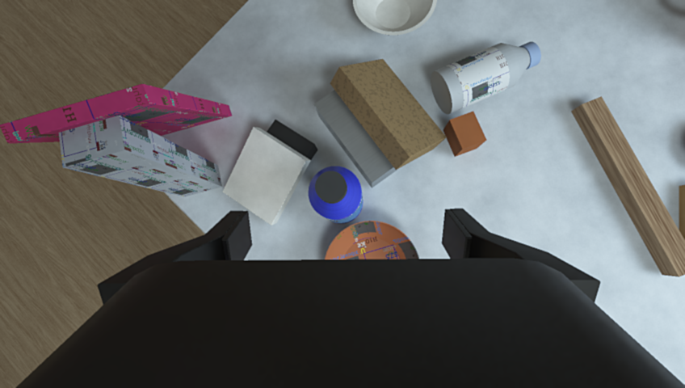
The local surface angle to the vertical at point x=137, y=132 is 0 deg.
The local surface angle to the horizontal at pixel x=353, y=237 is 51 deg.
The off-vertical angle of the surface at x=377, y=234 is 40 deg.
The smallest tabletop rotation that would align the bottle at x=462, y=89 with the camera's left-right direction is 23 deg.
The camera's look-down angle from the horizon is 81 deg.
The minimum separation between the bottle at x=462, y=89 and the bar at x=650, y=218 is 7.2 centimeters.
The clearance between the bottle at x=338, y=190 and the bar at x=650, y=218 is 29.1 centimeters.
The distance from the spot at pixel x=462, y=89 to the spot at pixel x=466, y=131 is 4.9 centimeters.
